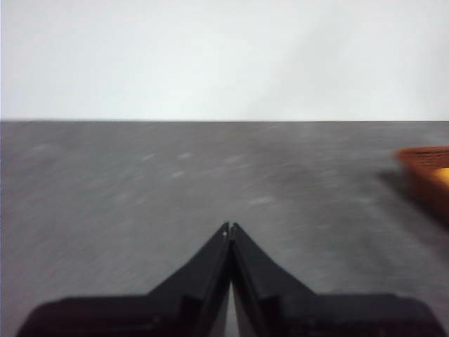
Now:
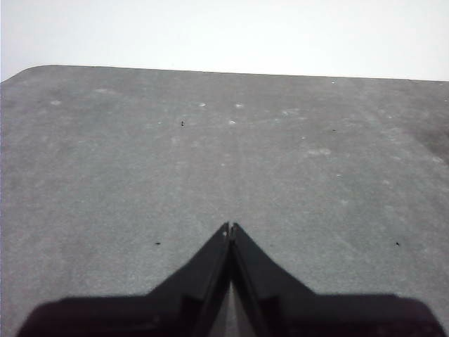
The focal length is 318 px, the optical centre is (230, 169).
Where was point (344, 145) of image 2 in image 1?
[286, 190]
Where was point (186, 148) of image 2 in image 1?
[132, 206]
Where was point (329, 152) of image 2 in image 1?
[273, 199]
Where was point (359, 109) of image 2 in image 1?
[298, 152]
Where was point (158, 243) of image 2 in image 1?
hidden
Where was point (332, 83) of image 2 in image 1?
[273, 127]
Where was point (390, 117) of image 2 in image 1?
[325, 158]
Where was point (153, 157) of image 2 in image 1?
[97, 220]
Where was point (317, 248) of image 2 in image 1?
hidden
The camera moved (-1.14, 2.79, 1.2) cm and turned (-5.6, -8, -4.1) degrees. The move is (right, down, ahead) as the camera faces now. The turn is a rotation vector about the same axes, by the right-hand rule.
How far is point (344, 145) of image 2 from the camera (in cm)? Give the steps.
Same point in image 1: (286, 190)
Lens distortion: small
Corrected for the turn = (286, 190) rotated by (5.6, 8, 4.1) degrees = (332, 165)
Parallax in y = 165 - 145 = 20 px
Pixels from centre = 165 - 169 = -4 px
Depth = (focal length * move down - pixels from centre * move ahead) / parallax = (318 * 2.79 - (-4) * 1.2) / 20 = (887.22 - (-4.8)) / 20 = 892.02 / 20 = 44.6 cm
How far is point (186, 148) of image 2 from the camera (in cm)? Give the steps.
Same point in image 1: (132, 206)
Lens distortion: small
Corrected for the turn = (132, 206) rotated by (5.6, 8, 4.1) degrees = (178, 169)
Parallax in y = 169 - 148 = 21 px
Pixels from centre = 169 - 169 = 0 px
Depth = (focal length * move down - pixels from centre * move ahead) / parallax = (318 * 2.79 - 0 * 1.2) / 21 = (887.22 - 0) / 21 = 887.22 / 21 = 42.2 cm
